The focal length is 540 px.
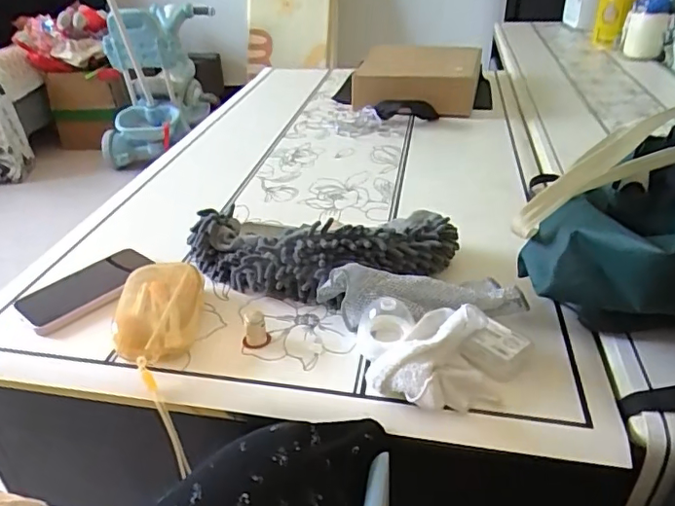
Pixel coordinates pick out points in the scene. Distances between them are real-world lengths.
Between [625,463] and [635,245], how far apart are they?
182mm

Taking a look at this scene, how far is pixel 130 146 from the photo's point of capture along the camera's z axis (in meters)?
2.095

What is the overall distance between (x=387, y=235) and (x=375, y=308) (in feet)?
0.373

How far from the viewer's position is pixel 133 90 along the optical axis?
2.031m

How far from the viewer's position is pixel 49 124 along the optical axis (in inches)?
91.03

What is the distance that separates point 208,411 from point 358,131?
744 mm

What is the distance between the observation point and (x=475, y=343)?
0.536 meters

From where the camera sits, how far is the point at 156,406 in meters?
0.527

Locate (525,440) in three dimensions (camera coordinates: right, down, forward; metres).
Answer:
(0.160, 0.160, 0.470)

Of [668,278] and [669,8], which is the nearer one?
[668,278]

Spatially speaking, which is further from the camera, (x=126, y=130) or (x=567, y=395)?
(x=126, y=130)

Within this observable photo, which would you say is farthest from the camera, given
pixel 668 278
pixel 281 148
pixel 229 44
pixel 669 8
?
pixel 229 44

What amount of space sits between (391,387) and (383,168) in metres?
0.557

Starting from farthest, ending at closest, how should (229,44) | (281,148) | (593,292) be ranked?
(229,44)
(281,148)
(593,292)

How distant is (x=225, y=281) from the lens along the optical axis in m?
0.671

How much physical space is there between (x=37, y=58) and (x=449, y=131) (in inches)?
73.53

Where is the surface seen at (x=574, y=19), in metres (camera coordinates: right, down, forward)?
(0.904, -0.893, 2.115)

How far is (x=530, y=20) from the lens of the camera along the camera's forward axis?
7.259 ft

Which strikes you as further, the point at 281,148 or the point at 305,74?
the point at 305,74

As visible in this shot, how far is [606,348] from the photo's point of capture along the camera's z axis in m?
0.562

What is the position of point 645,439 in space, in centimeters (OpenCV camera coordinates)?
(26.2, 15.9, 47.3)

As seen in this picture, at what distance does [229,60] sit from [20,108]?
0.989 meters

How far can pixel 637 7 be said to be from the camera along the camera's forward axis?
1549 millimetres
